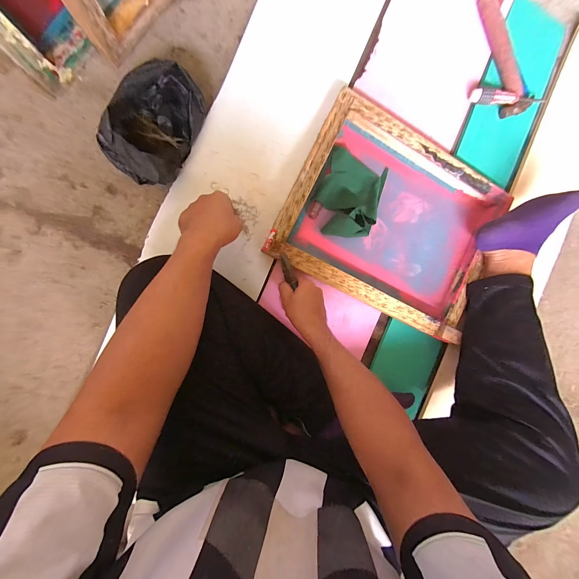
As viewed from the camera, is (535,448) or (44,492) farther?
(535,448)

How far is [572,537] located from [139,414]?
43.27 inches

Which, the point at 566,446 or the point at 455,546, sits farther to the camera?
the point at 566,446

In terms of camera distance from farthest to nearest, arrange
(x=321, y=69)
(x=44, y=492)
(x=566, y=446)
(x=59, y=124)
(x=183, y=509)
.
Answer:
(x=321, y=69) → (x=59, y=124) → (x=566, y=446) → (x=183, y=509) → (x=44, y=492)

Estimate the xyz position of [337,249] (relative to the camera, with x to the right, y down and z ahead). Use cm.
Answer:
(10.4, -8.5, 57.0)

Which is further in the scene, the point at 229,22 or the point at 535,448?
the point at 229,22

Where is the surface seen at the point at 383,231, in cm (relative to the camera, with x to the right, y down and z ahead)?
(21.1, -12.9, 59.0)

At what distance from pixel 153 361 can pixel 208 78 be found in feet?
1.757

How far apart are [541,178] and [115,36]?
3.472 feet

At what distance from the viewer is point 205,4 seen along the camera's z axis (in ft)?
1.636

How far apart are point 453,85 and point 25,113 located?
2.813 ft

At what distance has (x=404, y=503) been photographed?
0.296 meters

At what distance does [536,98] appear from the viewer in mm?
612

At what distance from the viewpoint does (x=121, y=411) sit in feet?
0.867

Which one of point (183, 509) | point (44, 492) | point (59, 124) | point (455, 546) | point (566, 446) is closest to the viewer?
point (44, 492)

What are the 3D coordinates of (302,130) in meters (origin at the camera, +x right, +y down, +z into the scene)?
(0.026, -0.326, 0.541)

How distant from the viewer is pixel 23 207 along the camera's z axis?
1.566 feet

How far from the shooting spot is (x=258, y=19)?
1.697 ft

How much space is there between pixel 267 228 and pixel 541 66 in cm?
76.2

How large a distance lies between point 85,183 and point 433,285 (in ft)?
2.439

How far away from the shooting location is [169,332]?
314mm

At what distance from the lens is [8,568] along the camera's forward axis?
166mm

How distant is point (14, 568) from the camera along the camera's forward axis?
0.167 m
